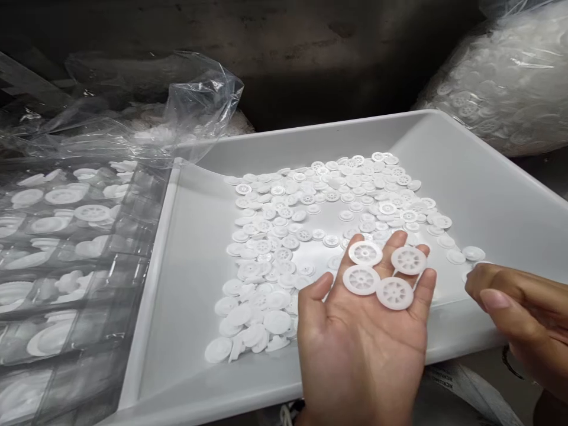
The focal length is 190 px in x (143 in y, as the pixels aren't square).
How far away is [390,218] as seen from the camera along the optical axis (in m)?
0.287

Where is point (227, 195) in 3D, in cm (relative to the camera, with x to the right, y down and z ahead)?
(-9.7, -4.0, 36.0)

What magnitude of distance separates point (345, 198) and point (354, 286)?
0.761 feet

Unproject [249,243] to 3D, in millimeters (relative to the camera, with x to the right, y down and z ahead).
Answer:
(-51, 63, 315)

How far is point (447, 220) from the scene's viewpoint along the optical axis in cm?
26.1

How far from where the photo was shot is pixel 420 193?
305 mm

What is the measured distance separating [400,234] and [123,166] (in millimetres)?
371

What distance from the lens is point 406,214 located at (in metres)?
0.282

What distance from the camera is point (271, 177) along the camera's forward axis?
0.388m

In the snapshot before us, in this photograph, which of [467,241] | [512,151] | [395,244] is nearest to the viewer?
[395,244]

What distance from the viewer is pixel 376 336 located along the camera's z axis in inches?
4.68

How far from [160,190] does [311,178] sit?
239 mm

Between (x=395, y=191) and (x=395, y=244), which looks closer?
(x=395, y=244)

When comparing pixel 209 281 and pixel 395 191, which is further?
pixel 395 191

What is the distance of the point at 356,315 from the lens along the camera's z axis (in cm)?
12.7

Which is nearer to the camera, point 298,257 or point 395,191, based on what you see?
point 298,257

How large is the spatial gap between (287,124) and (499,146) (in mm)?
487

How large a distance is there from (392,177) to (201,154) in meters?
0.323

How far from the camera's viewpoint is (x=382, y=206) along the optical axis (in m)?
0.299

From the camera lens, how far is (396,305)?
0.123 metres

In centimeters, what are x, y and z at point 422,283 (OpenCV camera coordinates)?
(10.5, 7.2, 12.8)

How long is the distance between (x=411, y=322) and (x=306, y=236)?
19.6 centimetres

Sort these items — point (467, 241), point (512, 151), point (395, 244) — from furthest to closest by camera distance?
point (512, 151), point (467, 241), point (395, 244)
